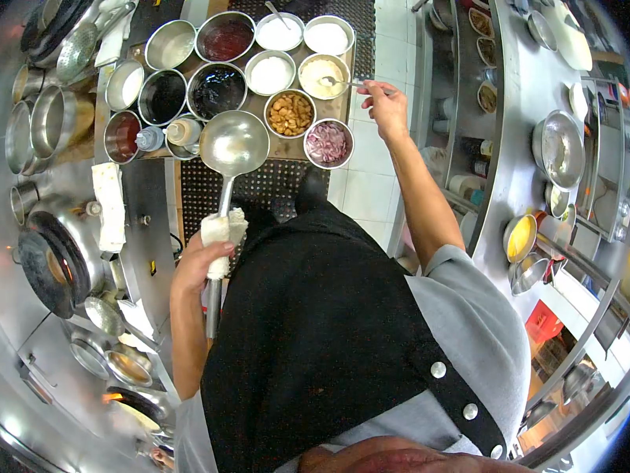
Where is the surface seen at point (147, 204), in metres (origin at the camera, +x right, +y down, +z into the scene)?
(-0.686, -0.136, 0.822)

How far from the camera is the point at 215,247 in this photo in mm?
364

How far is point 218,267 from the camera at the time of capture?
0.371 meters

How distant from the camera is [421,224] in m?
0.410

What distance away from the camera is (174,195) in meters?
1.400

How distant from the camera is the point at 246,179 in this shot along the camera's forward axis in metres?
1.388

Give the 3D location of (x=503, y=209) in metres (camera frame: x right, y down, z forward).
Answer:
(0.626, -0.090, 0.617)

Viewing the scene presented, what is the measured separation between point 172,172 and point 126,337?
105.5 centimetres

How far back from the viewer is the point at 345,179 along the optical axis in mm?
1456

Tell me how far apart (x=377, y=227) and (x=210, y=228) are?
1362mm

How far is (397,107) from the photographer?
0.393m

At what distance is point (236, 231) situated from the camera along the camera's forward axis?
1.411 feet

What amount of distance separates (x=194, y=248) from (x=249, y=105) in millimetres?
415

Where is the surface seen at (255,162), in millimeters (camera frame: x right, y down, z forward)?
(-111, -139, 434)

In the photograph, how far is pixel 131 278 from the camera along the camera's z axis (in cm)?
72.0

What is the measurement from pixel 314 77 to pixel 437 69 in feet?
3.086

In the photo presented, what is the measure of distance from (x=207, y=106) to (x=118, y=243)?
55.3 cm

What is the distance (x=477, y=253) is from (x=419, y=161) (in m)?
0.479
